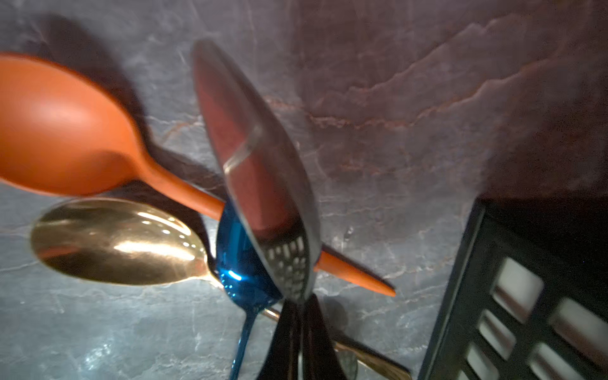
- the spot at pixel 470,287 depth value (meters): 0.108
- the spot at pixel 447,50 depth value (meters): 0.083
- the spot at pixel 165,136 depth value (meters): 0.082
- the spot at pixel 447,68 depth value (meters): 0.085
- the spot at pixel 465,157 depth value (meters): 0.099
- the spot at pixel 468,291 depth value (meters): 0.110
